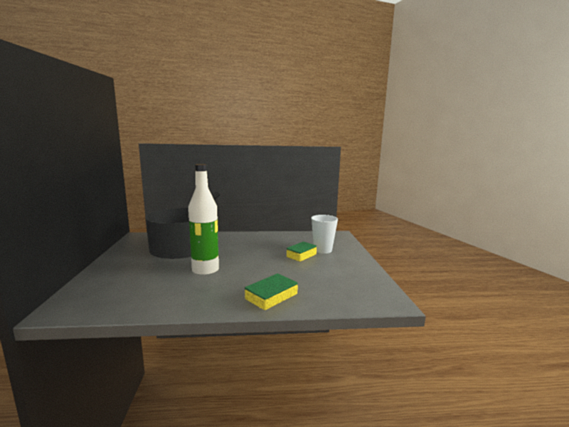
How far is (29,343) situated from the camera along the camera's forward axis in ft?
2.289

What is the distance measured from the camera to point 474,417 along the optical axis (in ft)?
4.057

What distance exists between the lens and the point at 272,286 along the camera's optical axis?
2.547ft

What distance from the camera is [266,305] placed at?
730 mm

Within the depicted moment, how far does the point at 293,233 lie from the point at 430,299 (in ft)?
4.298

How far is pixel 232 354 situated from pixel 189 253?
767 mm

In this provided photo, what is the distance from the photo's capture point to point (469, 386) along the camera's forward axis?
1388 millimetres

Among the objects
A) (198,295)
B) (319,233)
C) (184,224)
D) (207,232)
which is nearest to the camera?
(198,295)

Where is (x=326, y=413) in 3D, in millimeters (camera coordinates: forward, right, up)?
(1241, 160, -765)

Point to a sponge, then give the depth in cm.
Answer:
[301, 251], 100.0 cm

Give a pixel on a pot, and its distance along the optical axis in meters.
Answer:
(170, 235), 0.982 meters

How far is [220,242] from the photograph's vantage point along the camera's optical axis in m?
1.157

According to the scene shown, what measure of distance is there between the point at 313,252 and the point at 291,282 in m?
0.262

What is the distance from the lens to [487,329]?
1.786m

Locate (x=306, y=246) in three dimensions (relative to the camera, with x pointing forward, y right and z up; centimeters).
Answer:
(104.3, 7.0, -10.7)

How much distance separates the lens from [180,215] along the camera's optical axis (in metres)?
1.166

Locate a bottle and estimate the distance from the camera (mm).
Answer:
[203,225], 869 mm

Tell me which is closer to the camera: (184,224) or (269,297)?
(269,297)

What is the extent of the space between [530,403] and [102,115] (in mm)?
1926
